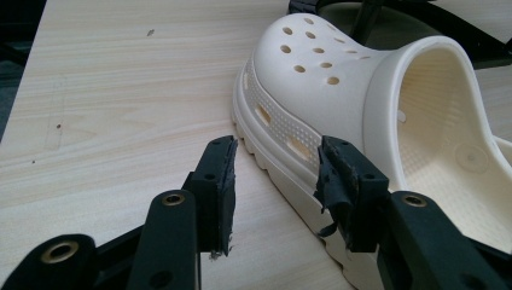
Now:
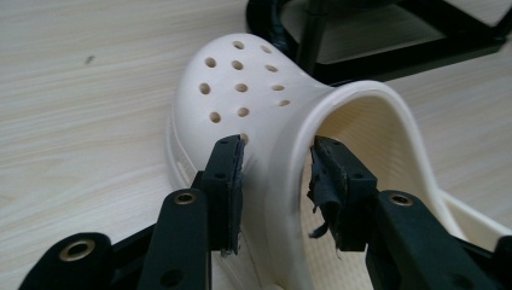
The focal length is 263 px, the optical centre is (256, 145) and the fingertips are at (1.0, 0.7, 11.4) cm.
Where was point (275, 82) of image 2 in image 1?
[347, 49]
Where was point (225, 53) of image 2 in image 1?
[298, 25]
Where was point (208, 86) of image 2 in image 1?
[288, 47]
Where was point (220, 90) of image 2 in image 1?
[300, 50]
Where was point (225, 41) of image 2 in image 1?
[297, 17]
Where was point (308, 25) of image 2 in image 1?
[363, 14]
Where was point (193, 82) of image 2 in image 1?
[274, 44]
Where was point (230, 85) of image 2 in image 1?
[307, 48]
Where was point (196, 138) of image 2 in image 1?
[283, 83]
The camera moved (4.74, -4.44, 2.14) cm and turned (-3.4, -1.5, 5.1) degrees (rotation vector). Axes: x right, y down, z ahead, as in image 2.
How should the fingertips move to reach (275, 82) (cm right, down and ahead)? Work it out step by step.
Same point in image 1: (347, 49)
Lens distortion: small
With the camera's turn undone = (347, 49) rotated by (3.4, 1.5, -5.1) degrees = (347, 22)
Parallax in x = 347 - 275 = 72 px
Pixels from centre = 347 - 256 = 91 px
Depth = (focal length * move right - pixels from centre * move ahead) / parallax = (263 * 4.74 - 91 * 2.14) / 72 = (1246.62 - 194.74) / 72 = 1051.88 / 72 = 14.6 cm
Right of the camera = (x - centre x) * depth / focal length = (275 - 256) * 14.6 / 263 = 1.1 cm
Down from the camera = (y - centre y) * depth / focal length = (82 - 145) * 14.6 / 263 = -3.5 cm
Offset = (right, down, depth) - fingertips = (1.1, -3.5, 14.6) - (1.0, 0.7, 11.4) = (0.1, -4.2, 3.2) cm
Is that point where the fingertips would close? no
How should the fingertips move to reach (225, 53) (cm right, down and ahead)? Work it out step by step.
Same point in image 1: (298, 25)
Lens distortion: small
With the camera's turn undone = (298, 25) rotated by (3.4, 1.5, -5.1) degrees = (295, 1)
Parallax in x = 295 - 225 = 70 px
Pixels from centre = 295 - 256 = 39 px
Depth = (focal length * move right - pixels from centre * move ahead) / parallax = (263 * 4.74 - 39 * 2.14) / 70 = (1246.62 - 83.46) / 70 = 1163.16 / 70 = 16.6 cm
Right of the camera = (x - centre x) * depth / focal length = (225 - 256) * 16.6 / 263 = -2.0 cm
Down from the camera = (y - centre y) * depth / focal length = (53 - 145) * 16.6 / 263 = -5.8 cm
Offset = (right, down, depth) - fingertips = (-2.0, -5.8, 16.6) - (1.0, 0.7, 11.4) = (-3.0, -6.5, 5.2) cm
Is that point where the fingertips would close? no
